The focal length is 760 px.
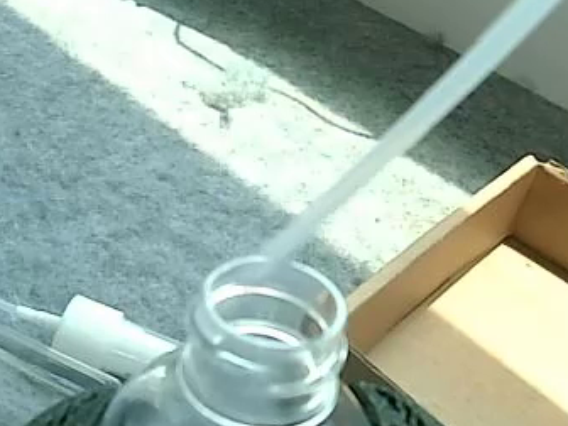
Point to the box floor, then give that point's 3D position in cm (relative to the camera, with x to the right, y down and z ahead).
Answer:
[513, 359], at (8.8, 5.6, 29.3)

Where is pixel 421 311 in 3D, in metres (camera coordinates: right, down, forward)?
(0.054, 0.039, 0.301)

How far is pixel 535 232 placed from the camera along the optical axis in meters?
0.343

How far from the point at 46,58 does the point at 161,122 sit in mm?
74

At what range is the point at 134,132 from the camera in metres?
0.356

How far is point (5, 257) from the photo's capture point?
0.280 m

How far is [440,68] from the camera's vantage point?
0.466 meters

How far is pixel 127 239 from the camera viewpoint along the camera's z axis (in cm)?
30.1

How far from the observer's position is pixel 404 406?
0.379ft

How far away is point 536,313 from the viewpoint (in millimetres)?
315

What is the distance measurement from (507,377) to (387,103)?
0.611ft

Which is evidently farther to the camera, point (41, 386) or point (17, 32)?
point (17, 32)

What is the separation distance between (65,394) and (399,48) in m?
0.319

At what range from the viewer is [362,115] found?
40.9 cm

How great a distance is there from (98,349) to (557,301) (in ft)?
0.634

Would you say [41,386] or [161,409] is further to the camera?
[41,386]

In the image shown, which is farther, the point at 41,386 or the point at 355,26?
the point at 355,26

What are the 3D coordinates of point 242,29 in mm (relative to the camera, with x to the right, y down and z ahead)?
(-24, -108, 454)
